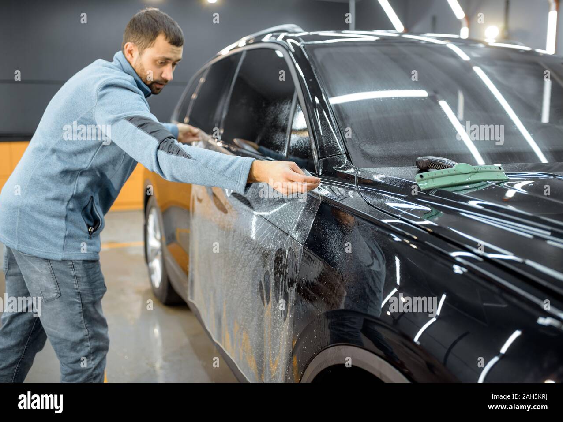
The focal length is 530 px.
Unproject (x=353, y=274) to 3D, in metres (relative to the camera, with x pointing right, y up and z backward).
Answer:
(0.16, -0.14, -1.21)

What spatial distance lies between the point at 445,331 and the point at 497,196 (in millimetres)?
421

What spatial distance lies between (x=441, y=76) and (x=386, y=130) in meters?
0.37

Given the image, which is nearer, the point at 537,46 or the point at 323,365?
the point at 323,365

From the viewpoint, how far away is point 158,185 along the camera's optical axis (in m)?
3.10

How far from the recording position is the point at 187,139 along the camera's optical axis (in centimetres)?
262

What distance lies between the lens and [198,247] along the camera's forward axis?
2.31 m

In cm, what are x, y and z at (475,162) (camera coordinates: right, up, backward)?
(57, 14, -156)

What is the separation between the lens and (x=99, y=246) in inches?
69.5

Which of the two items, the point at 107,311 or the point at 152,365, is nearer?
the point at 152,365

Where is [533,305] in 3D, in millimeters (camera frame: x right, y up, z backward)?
(410, -154, -866)

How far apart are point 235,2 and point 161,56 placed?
6.86 metres

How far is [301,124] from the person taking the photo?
1.71m

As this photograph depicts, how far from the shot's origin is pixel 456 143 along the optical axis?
5.39 feet

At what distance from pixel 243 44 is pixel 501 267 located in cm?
186

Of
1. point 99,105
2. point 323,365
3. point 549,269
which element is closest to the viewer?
point 549,269

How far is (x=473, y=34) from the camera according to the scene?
626 centimetres

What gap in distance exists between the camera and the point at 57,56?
24.3 ft

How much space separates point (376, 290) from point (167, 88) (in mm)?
7244

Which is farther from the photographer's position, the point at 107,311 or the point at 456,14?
the point at 456,14

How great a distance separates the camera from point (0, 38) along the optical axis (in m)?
7.28

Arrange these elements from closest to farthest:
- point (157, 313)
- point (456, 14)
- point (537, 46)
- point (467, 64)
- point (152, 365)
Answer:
point (467, 64) < point (152, 365) < point (157, 313) < point (537, 46) < point (456, 14)

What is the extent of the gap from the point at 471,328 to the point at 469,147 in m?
0.85
